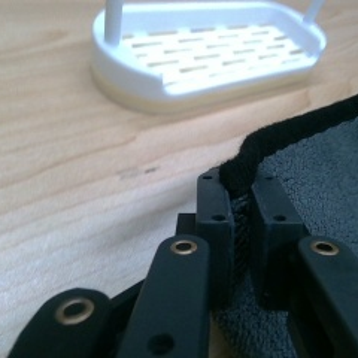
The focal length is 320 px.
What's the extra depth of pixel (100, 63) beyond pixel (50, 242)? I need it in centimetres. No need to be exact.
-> 4 cm
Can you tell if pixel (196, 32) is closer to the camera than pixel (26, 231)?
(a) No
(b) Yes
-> a
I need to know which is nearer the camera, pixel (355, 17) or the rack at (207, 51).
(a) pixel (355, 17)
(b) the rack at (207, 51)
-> b
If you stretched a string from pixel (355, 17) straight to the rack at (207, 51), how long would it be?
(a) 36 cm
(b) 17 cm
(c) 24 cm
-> c
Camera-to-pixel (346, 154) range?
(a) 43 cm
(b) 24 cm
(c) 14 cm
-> c
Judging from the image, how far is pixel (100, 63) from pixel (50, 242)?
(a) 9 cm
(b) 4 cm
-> a
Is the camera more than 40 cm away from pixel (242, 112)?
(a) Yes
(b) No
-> b
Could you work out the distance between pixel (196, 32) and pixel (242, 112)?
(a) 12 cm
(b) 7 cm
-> b
